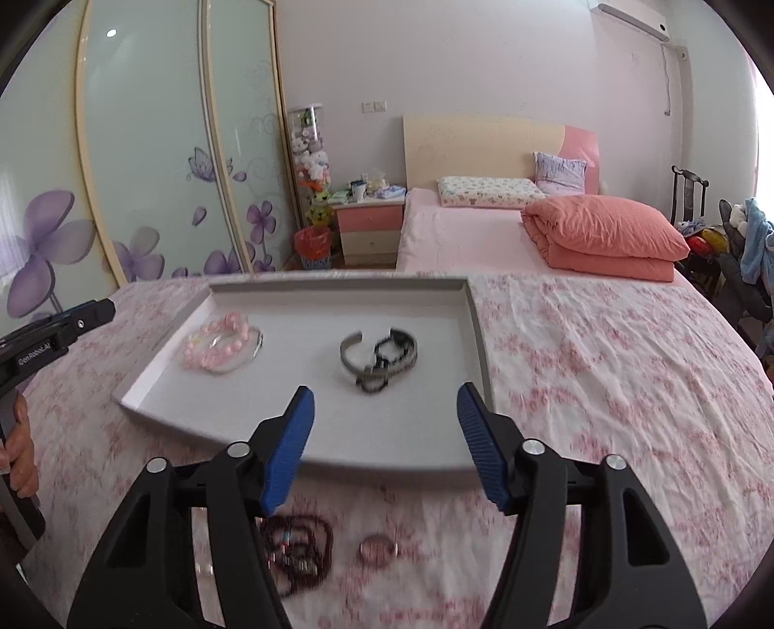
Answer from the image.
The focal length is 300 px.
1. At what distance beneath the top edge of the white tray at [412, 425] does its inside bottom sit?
2.7 centimeters
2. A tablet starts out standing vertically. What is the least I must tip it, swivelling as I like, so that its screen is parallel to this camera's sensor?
35 degrees
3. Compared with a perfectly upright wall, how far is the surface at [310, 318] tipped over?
87 degrees
